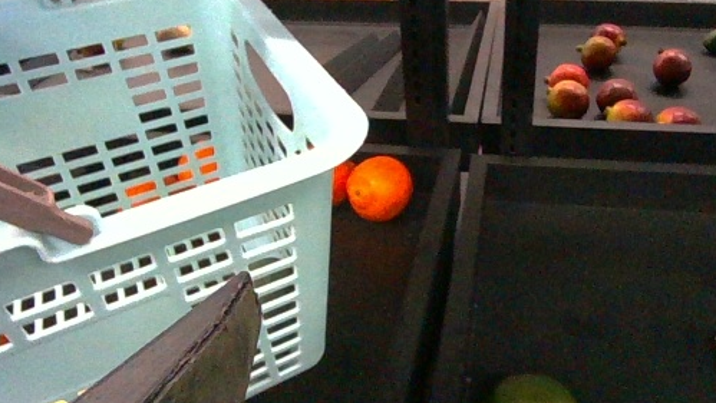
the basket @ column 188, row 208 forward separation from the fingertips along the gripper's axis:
117 mm
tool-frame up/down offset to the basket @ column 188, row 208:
Down: 66 mm
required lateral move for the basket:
Left
